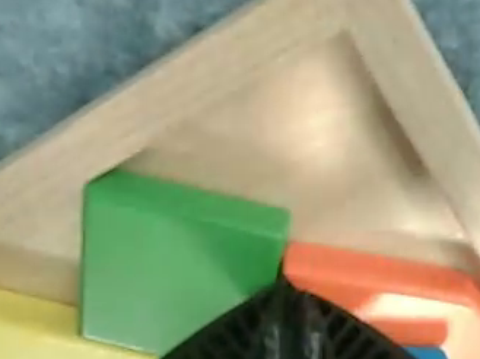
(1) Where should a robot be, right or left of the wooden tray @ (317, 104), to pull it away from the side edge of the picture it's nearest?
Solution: left
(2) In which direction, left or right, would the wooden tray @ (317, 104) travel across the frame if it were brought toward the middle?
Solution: left
